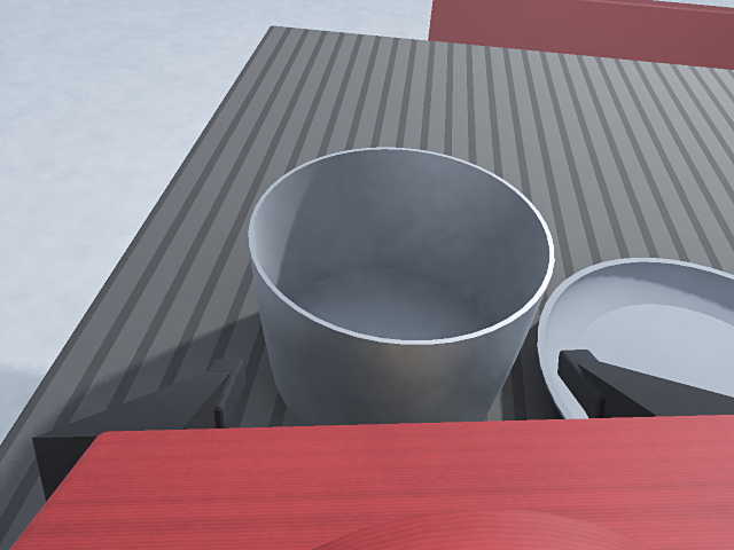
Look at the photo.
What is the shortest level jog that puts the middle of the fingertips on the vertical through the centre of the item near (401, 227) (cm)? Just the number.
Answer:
11.0
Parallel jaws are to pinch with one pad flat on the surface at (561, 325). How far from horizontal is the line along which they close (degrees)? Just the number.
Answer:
57
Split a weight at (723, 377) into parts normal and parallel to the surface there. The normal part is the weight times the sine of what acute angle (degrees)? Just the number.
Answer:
90
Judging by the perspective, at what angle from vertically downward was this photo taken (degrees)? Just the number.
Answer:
46
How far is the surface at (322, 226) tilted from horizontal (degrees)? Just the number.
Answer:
87
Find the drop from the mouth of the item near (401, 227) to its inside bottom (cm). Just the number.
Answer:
8.4
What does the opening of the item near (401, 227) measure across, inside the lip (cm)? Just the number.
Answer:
13.3
